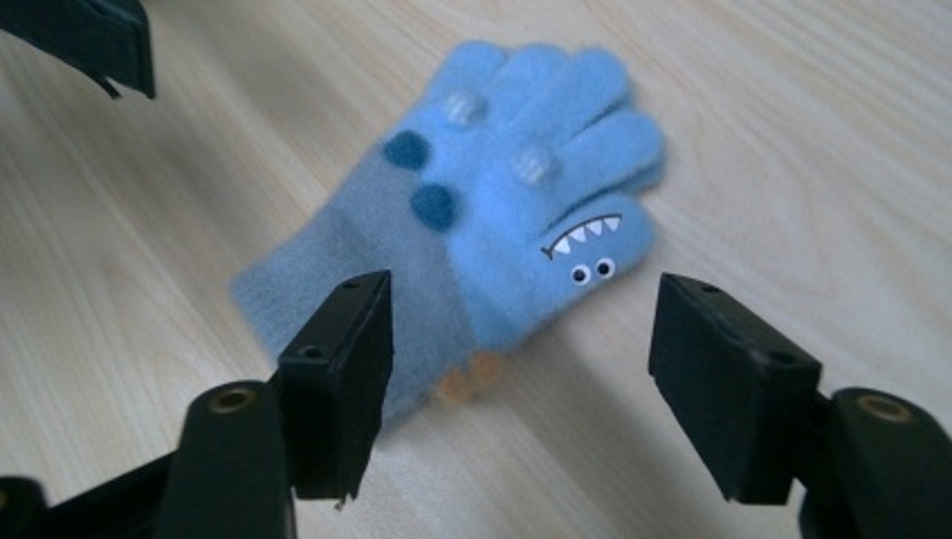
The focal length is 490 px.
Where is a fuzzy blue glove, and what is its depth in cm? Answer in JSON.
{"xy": [483, 207], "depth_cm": 13.6}
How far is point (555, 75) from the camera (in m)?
0.149
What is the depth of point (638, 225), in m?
0.139
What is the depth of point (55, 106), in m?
0.199
